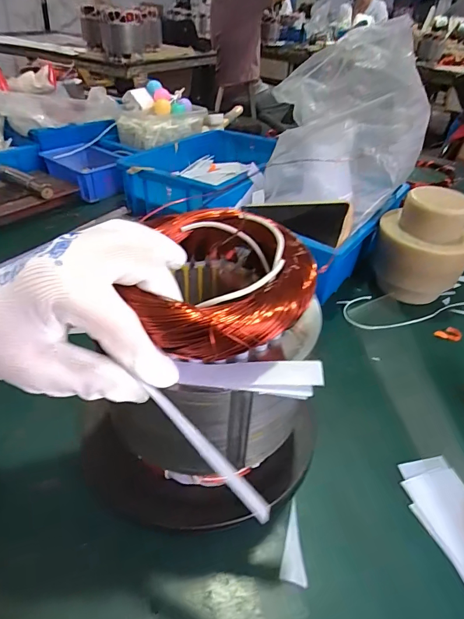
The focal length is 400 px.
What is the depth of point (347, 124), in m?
0.427
